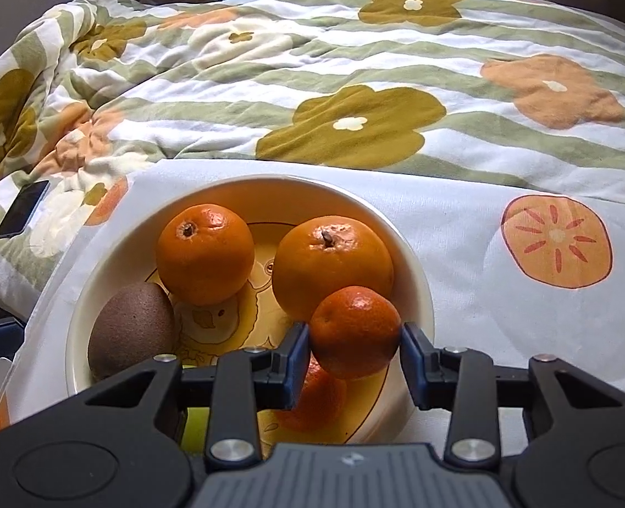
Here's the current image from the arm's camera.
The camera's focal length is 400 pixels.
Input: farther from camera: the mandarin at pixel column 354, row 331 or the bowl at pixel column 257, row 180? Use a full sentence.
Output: Of the mandarin at pixel column 354, row 331 and the bowl at pixel column 257, row 180, the one farther from the camera is the bowl.
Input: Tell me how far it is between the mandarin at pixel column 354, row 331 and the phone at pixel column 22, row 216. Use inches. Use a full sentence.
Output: The segment joining the mandarin at pixel column 354, row 331 and the phone at pixel column 22, row 216 has a length of 29.5 in.
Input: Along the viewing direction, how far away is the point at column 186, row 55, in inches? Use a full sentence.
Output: The distance between the lens and the point at column 186, row 55 is 34.5 in.
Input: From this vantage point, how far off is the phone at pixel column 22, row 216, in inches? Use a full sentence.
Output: In camera coordinates, the phone at pixel column 22, row 216 has a depth of 24.5 in.
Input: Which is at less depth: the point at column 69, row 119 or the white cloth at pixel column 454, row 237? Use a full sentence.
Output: Comparing how far the point at column 69, row 119 and the white cloth at pixel column 454, row 237 are from the camera, the nearer is the white cloth at pixel column 454, row 237.
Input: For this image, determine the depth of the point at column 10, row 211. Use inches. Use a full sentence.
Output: Seen from the camera, the point at column 10, row 211 lies at a depth of 25.0 in.
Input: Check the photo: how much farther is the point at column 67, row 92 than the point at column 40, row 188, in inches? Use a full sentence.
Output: Seen from the camera, the point at column 67, row 92 lies further off than the point at column 40, row 188 by about 4.2 in.
